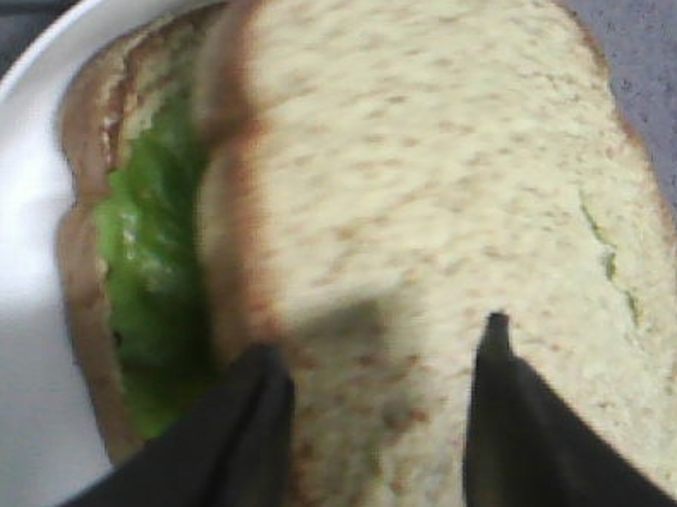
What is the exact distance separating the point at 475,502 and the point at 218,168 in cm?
6.8

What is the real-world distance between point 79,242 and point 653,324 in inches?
4.65

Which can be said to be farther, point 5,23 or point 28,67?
point 5,23

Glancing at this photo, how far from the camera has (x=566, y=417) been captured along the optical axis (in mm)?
98

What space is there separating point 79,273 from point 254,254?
0.040 m

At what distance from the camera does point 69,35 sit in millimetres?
157

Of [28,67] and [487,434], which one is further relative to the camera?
[28,67]

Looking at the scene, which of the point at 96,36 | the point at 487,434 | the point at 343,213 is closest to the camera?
the point at 487,434

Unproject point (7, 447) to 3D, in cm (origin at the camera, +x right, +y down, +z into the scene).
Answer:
(-5.8, 3.4, 15.4)

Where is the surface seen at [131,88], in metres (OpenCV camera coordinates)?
(-0.038, -0.031, 0.159)

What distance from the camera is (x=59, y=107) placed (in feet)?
0.545

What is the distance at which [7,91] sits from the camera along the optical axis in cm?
14.6

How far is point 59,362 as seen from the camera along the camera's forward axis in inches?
6.47

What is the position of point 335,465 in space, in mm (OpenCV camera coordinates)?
(0, 33, 135)

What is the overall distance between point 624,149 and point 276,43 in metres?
0.086

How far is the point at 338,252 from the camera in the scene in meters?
0.143

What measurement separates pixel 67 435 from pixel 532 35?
0.124 m

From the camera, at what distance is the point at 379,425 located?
13.9cm

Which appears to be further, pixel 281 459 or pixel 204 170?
pixel 204 170

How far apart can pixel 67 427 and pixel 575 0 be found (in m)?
0.243

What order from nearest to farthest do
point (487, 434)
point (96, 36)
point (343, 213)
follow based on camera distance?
point (487, 434) → point (343, 213) → point (96, 36)

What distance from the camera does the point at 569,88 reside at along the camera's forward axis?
0.590 ft

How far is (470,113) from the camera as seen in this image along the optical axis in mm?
162
